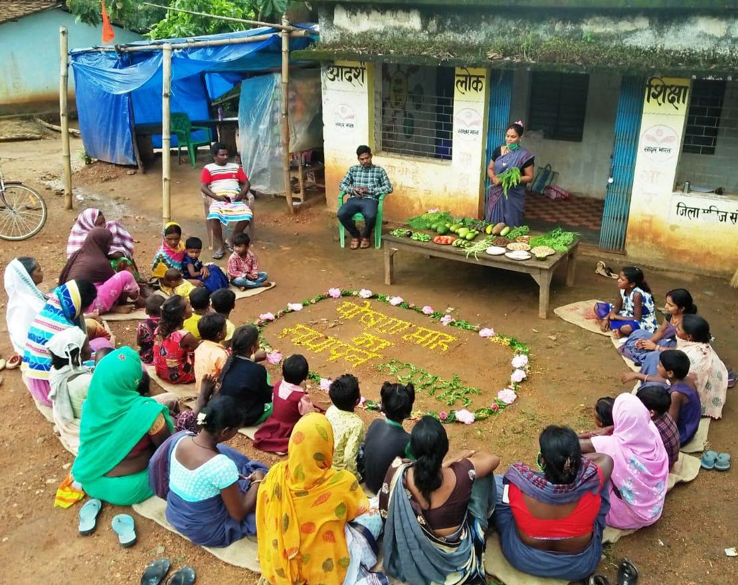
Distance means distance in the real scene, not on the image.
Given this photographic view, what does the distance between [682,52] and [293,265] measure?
563cm

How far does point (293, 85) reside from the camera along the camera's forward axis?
1101cm

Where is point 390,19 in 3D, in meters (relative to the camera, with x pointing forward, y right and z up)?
(9.57, 0.32, 3.99)

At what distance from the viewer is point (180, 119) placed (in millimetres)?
14219

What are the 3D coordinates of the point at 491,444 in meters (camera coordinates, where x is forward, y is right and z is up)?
(5.42, 1.02, -1.26)

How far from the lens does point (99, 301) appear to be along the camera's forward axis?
7.62 metres

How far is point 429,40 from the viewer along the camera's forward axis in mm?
9367

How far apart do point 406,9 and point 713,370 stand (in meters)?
6.58

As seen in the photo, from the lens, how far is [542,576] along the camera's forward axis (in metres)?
3.96

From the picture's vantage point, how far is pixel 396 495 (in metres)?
3.71

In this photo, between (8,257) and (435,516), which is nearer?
(435,516)

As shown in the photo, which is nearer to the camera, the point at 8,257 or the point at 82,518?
the point at 82,518

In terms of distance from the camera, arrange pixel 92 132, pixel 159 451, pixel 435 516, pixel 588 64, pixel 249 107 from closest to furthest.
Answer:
pixel 435 516, pixel 159 451, pixel 588 64, pixel 249 107, pixel 92 132

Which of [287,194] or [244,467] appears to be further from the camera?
[287,194]

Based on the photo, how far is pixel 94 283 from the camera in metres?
7.56

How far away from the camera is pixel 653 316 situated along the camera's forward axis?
6715 mm

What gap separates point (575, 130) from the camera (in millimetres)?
11375

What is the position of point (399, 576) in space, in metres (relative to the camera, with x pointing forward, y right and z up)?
(3.90, 0.18, -1.69)

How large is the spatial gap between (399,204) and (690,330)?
234 inches

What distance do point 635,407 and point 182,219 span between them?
9129mm

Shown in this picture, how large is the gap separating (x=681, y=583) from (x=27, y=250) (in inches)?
377

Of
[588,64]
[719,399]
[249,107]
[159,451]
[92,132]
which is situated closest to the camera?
[159,451]

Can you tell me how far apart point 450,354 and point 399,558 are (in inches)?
127
